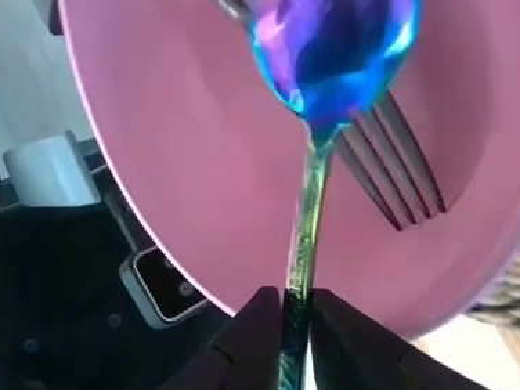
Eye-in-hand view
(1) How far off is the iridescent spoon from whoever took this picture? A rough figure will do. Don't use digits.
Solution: Nine centimetres.
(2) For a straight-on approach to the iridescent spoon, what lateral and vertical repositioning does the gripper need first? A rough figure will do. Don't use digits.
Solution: One centimetre to the right, six centimetres up.
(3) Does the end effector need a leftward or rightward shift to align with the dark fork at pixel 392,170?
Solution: Right.
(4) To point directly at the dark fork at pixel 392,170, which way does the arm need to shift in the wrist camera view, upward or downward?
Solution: Up.
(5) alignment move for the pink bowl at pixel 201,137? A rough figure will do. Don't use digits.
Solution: Three centimetres to the left, three centimetres up.
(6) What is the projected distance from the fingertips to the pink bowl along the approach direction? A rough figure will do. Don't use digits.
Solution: Seven centimetres.
